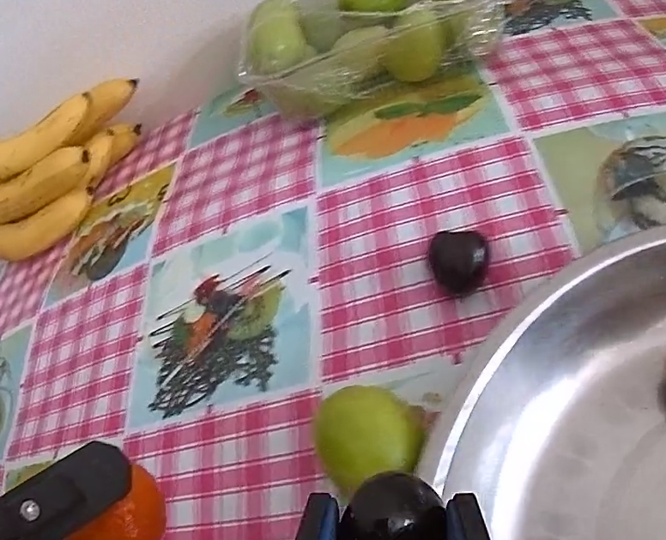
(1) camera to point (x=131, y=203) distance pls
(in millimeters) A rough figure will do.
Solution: 418 millimeters
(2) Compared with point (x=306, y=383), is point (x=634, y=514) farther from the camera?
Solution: no
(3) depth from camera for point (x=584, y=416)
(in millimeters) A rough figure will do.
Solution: 173 millimeters
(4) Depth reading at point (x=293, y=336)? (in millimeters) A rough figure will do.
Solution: 257 millimeters
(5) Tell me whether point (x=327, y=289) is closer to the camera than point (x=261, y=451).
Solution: no
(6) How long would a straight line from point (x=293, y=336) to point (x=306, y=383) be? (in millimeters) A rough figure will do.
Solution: 30 millimeters
